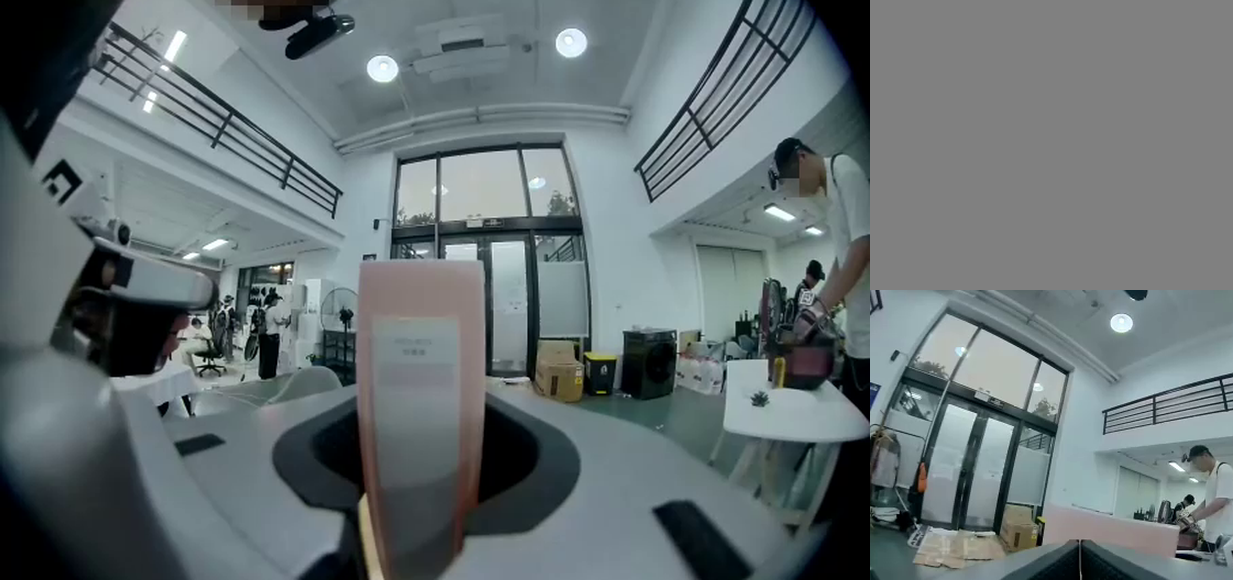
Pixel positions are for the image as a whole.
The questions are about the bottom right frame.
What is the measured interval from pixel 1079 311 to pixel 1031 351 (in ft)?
5.354

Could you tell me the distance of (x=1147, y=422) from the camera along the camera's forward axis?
3306 millimetres

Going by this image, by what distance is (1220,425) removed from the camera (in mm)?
1915

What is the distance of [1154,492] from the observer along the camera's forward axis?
5.592m

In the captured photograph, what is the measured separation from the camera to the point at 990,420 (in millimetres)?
3257

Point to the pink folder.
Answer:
(1106,522)

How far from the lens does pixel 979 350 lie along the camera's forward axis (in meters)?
3.426

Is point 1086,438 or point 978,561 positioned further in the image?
point 1086,438

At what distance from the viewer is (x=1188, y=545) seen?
893 mm

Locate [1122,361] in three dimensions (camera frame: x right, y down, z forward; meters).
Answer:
(1.983, -2.212, 4.431)

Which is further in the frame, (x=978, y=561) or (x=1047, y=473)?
(x=1047, y=473)

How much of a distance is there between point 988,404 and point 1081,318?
327.2cm

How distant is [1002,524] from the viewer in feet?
9.033

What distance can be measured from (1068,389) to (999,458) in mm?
2409

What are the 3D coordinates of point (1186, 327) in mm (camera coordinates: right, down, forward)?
(2997, -2662, 2866)

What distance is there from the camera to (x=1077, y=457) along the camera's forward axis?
3.879 m

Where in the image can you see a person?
[1222, 505]

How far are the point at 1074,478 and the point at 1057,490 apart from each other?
0.550 metres

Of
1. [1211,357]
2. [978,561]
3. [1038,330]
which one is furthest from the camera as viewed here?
[1038,330]
